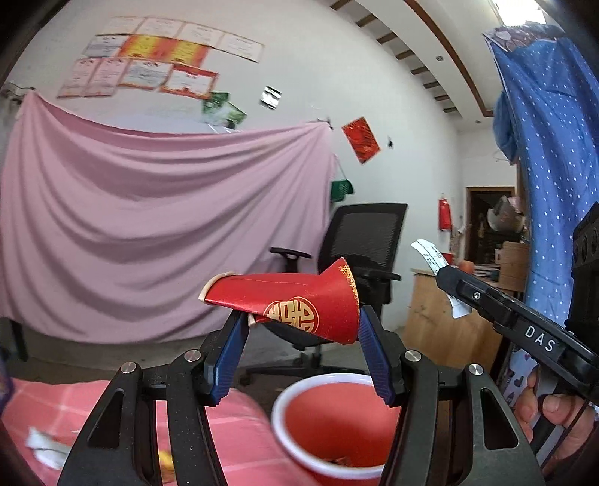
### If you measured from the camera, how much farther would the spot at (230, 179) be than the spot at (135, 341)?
~26.0 centimeters

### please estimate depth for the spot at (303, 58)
~119.8 centimeters

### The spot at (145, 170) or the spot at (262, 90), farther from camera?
The spot at (262, 90)

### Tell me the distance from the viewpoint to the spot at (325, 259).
~116.0 centimeters

